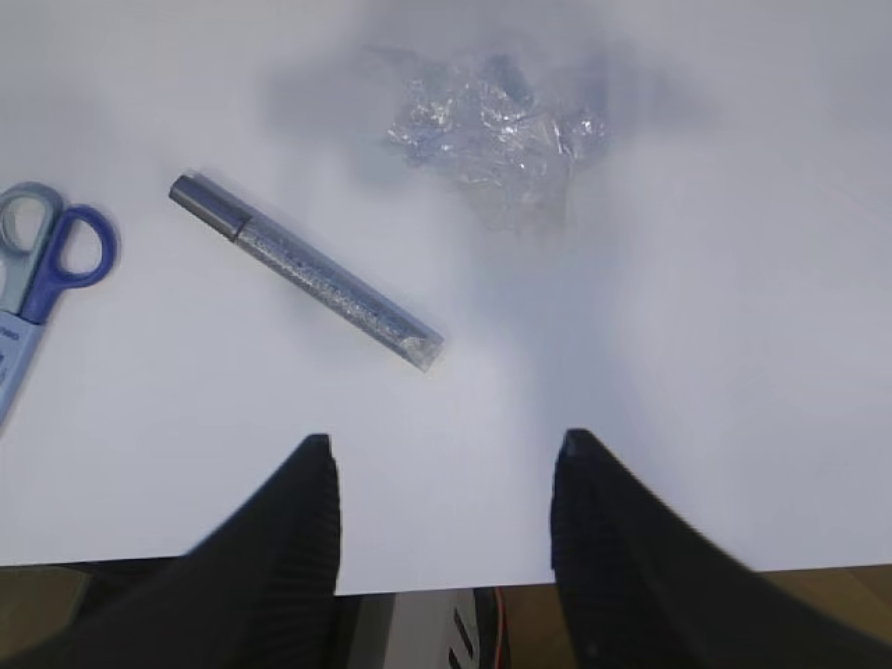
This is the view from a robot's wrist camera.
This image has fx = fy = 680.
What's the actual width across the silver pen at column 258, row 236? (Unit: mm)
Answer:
My estimate is 18 mm.
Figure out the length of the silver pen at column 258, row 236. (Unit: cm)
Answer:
Around 13.0 cm long.
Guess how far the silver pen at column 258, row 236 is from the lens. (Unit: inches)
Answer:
It's roughly 11.3 in from the lens.
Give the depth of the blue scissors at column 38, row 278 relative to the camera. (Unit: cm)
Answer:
The camera is 29.6 cm from the blue scissors at column 38, row 278.
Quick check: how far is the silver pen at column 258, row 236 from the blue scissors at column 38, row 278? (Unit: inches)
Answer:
About 3.9 in apart.
